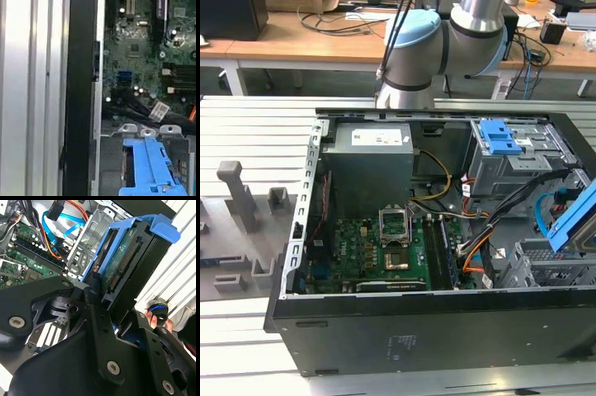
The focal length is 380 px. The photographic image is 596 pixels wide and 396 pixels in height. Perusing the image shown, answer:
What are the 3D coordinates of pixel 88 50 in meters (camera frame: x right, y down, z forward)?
(-0.007, -0.035, 0.290)

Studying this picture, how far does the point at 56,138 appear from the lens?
46.1 centimetres

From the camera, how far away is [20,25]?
482mm

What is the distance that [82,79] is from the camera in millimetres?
287

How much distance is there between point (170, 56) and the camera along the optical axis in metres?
0.441

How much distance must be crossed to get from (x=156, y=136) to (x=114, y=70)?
0.162 metres

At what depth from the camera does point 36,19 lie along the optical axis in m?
0.486

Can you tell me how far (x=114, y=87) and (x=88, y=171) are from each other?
6.90 inches

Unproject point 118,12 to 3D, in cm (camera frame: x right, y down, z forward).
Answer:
(2.5, -9.9, 44.8)

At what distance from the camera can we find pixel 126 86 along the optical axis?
1.436 feet

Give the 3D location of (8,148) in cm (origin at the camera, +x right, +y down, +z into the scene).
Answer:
(-10.8, 6.2, 46.3)

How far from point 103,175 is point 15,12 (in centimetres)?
22.9

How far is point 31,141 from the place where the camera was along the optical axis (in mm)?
466

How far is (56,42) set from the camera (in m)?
0.475

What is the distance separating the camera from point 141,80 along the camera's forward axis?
17.30 inches
